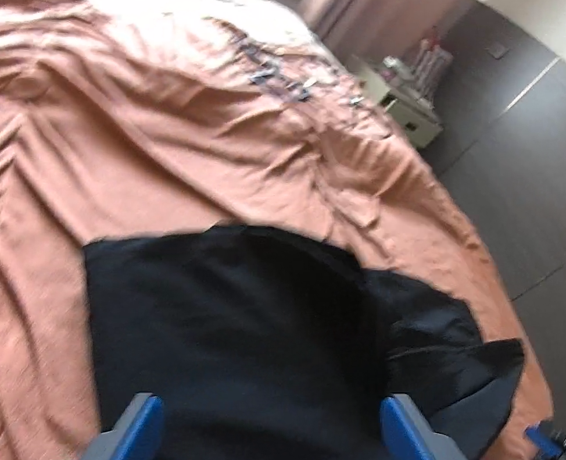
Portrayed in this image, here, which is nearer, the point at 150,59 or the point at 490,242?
the point at 150,59

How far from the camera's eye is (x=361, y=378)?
27.2 cm

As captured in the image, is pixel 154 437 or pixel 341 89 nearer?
pixel 154 437

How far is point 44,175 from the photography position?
0.902 feet

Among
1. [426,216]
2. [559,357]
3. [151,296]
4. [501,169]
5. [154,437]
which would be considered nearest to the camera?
[154,437]

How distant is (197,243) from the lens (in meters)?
0.25

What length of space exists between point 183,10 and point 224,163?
0.56 m

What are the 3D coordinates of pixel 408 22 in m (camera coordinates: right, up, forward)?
(0.597, 1.031, 1.444)

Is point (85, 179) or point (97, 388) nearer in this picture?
point (97, 388)

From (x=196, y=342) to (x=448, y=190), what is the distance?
161.8cm

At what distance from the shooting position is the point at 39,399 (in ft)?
0.54

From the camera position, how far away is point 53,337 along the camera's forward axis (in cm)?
19.5

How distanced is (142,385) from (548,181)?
1.60 meters

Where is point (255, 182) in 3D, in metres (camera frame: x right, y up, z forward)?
(-0.032, 0.058, 0.427)

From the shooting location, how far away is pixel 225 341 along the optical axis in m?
0.23

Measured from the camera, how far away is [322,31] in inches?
54.75

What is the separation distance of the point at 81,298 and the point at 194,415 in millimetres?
119

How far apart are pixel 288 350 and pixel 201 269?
0.09m

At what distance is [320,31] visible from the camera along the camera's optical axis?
54.59 inches

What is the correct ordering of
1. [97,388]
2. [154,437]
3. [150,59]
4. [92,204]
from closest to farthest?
[154,437]
[97,388]
[92,204]
[150,59]

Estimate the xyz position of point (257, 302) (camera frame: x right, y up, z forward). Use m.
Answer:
(-0.018, -0.051, 0.251)

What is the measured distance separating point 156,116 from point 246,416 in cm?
35.0

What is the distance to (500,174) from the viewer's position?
1372 millimetres
